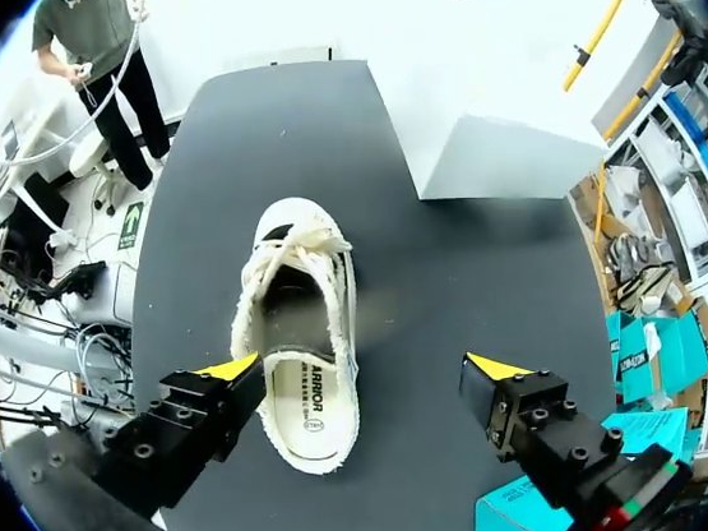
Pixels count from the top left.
Give the depth of pixel (193, 305) relative to the camera. Answer in cm. Roughly is fine. Don't use digits.
Answer:
twenty-six centimetres
If you stretched a string from pixel (271, 188) straight to pixel (223, 60), how long would it be, in cm? Roughly is fine. Don't use digits.
Answer:
eighty-seven centimetres
Depth to pixel (209, 209), please. Answer in cm. Roughly is fine. Don't use digits.
Answer:
thirty-one centimetres
Pixel (271, 188) vs pixel (223, 60): is the first one nearer the camera? (yes/no)
Answer:
yes
What depth does the camera see pixel (547, 195) at, in cm? Roughly is fine. Don't use digits.
Answer:
thirty-five centimetres
Say the depth of pixel (504, 472). Answer in cm. Roughly is fine. Don't use digits.
Answer:
twenty-one centimetres
